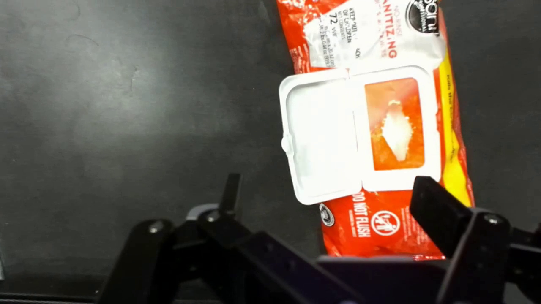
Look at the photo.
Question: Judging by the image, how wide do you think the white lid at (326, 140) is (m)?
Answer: ~0.128 m

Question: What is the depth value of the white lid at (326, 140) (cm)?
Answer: ~27.2 cm

